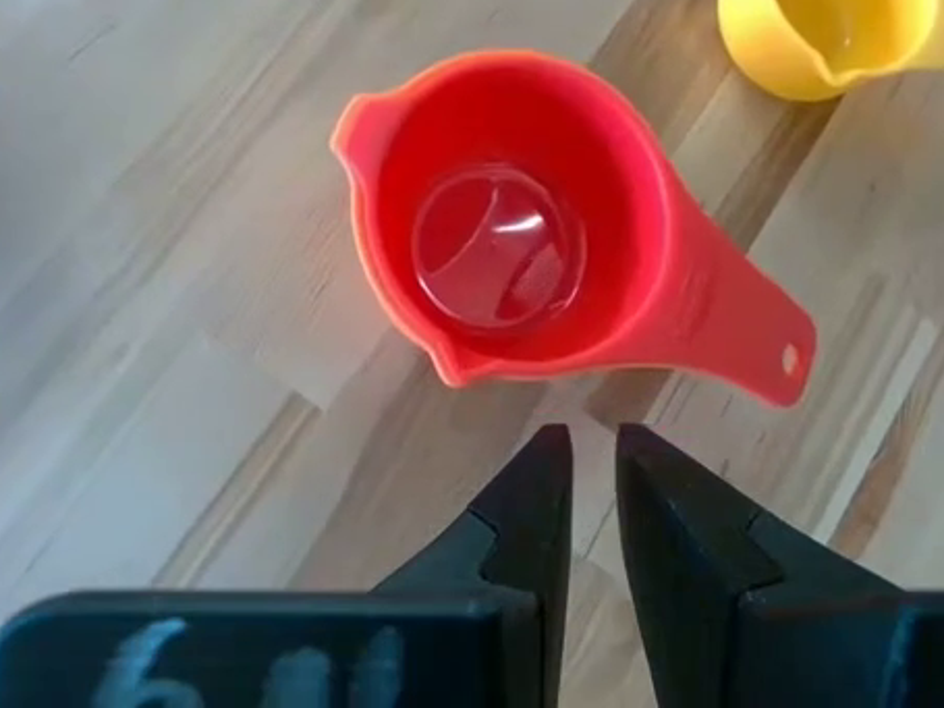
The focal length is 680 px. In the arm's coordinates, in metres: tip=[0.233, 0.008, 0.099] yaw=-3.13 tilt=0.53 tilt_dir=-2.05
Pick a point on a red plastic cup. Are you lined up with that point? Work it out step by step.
Red plastic cup: pixel (501, 223)
Spot straight below the gripper: (478, 437)
Gap right in the image ~ 0.005 m
Gap up in the image ~ 0.068 m
Image right, in the arm's axes = (cos(yaw), sin(yaw)) = (cos(-3.13), sin(-3.13)) = (-1.000, -0.012)
Image up, in the arm's axes = (-sin(yaw), cos(yaw)) = (0.012, -1.000)
Move = gap right * image right + gap up * image up = 0.005 * (-1.000, -0.012) + 0.068 * (0.012, -1.000) = (-0.004, -0.068) m
Target = tip + move = (0.233, 0.008) + (-0.004, -0.068) = (0.229, -0.060) m
Length of the move = sqrt((-0.004)**2 + (-0.068)**2) = 0.068 m
Lined up (within 0.02 m)? 0.068 >= 0.02, so no
